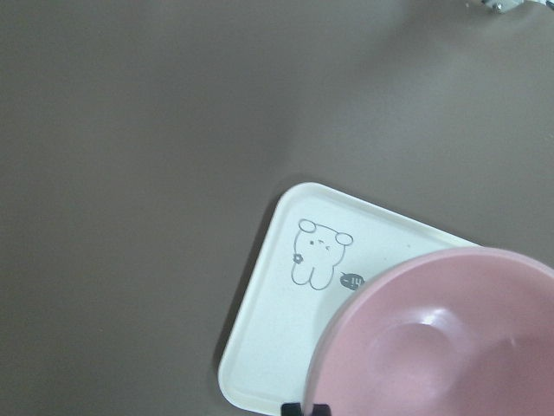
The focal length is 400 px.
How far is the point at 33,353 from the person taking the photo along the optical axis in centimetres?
33.5

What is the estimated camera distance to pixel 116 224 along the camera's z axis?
0.350m

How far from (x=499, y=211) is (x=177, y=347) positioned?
36.5 centimetres

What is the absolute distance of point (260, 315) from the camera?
37.8cm

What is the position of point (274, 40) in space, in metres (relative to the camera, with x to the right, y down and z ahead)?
(-0.002, -0.162, 0.384)

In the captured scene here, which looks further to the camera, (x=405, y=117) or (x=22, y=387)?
(x=405, y=117)

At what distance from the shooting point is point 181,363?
0.362 m

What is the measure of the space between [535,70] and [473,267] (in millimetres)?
382

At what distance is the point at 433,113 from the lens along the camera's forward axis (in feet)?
1.385

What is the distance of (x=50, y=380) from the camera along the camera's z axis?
338 millimetres

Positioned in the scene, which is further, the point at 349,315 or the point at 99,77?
the point at 99,77

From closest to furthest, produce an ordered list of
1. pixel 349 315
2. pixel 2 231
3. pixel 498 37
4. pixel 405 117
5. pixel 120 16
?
pixel 349 315 → pixel 2 231 → pixel 120 16 → pixel 405 117 → pixel 498 37

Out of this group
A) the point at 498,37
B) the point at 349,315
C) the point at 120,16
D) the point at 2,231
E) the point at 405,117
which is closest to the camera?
the point at 349,315

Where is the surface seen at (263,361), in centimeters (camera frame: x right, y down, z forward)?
(-1.3, 14.2, 37.9)

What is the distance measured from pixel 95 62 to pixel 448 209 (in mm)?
370

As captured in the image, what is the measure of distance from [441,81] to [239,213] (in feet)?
0.840

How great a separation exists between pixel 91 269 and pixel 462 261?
29.3 cm

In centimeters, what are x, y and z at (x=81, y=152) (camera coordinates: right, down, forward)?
(-16.7, -5.0, 34.4)

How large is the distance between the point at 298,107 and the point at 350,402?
10.66 inches

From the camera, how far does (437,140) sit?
423mm

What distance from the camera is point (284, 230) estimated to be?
0.384 m

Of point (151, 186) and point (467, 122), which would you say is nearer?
point (151, 186)

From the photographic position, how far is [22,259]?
0.334 meters
